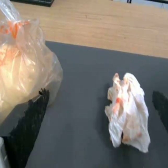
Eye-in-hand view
Is the crumpled tissue near <128, 111>'s width under 0.024 m? (Y/N)
N
How far is the crumpled tissue near <128, 111> from me, looking through this camera in meters?
Around 0.120 m
